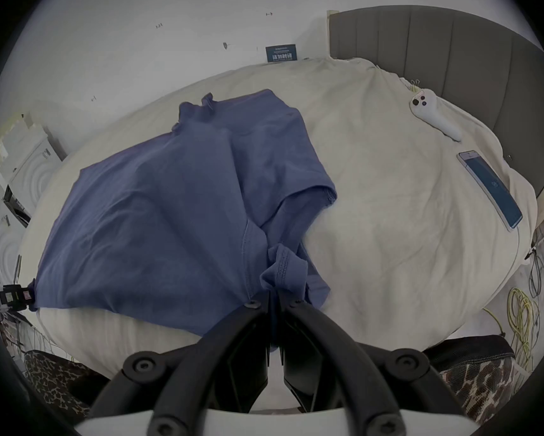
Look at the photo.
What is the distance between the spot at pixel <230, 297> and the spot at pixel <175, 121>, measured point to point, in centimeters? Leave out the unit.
41.0
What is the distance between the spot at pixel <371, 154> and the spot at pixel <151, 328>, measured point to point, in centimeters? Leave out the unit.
29.2
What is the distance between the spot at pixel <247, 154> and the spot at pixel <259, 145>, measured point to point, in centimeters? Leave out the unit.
1.9
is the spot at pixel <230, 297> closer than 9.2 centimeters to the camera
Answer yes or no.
no
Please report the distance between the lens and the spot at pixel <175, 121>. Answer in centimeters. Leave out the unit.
34.5
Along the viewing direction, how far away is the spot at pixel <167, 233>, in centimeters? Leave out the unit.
15.9
